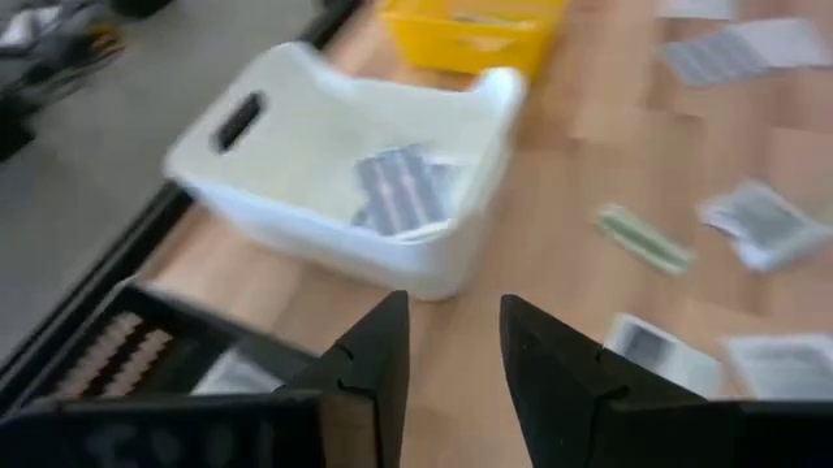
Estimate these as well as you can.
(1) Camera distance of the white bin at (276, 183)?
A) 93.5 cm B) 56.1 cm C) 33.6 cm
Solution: C
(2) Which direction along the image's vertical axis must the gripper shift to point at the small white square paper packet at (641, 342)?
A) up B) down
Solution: B
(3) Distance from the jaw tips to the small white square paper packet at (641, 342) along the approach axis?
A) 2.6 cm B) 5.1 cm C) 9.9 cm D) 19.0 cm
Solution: C
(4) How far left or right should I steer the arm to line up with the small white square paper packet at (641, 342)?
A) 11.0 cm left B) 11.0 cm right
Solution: B
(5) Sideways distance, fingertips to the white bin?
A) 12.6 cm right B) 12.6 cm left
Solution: B
